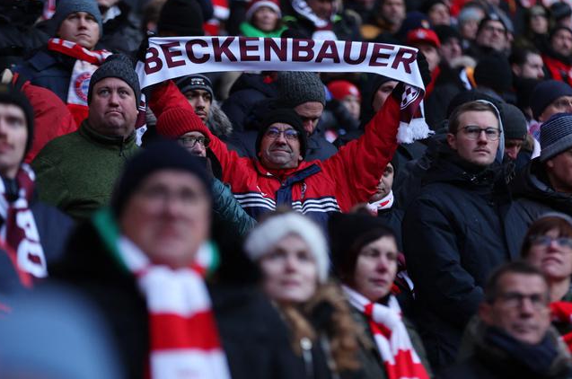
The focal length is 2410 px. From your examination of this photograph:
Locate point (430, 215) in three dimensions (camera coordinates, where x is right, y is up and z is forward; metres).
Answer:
(0.83, -0.15, 13.81)

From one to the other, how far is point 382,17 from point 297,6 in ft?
10.7

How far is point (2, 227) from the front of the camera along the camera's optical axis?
10.1 meters

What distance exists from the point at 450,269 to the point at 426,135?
2.31 meters

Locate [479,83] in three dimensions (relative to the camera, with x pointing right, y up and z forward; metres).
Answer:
(1.78, 0.97, 22.21)

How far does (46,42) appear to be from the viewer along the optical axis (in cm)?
1825

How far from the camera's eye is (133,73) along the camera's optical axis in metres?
14.6

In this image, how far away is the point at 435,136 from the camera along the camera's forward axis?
16.2 m

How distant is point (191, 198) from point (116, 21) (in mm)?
12411

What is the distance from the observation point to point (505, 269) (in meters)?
10.9

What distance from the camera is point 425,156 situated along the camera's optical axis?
54.4ft

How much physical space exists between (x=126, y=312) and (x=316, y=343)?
1.69m

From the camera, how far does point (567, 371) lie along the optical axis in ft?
35.3

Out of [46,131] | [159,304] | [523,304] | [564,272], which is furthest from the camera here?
[46,131]

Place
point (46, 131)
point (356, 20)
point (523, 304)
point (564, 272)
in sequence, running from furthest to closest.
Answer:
point (356, 20) → point (46, 131) → point (564, 272) → point (523, 304)

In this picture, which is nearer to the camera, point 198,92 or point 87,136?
point 87,136

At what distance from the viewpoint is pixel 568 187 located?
1568 cm

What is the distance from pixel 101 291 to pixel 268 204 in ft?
22.0

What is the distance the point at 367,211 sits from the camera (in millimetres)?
12251

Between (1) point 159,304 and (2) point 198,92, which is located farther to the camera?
(2) point 198,92

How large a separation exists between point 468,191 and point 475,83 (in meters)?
8.70

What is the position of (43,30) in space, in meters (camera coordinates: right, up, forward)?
(-2.00, 1.31, 19.86)

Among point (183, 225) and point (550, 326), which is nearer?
point (183, 225)
